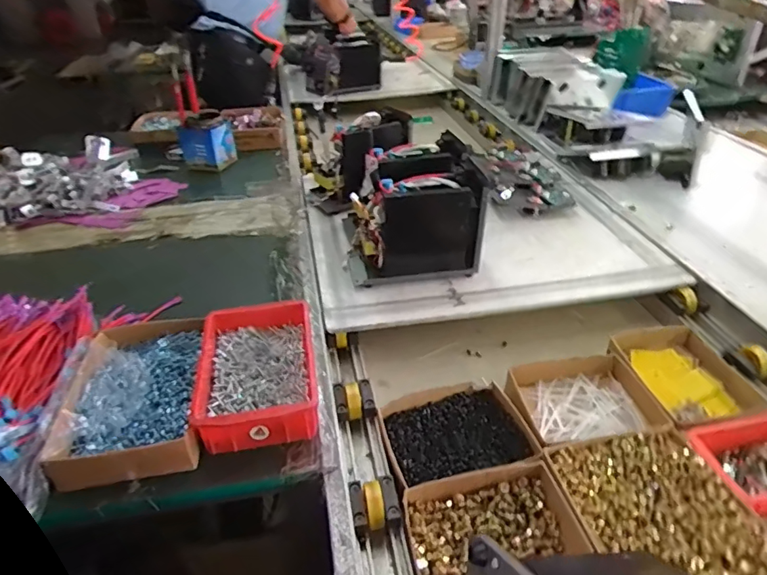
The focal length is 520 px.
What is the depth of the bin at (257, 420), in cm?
64.1
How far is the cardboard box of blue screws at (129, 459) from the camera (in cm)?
61.8
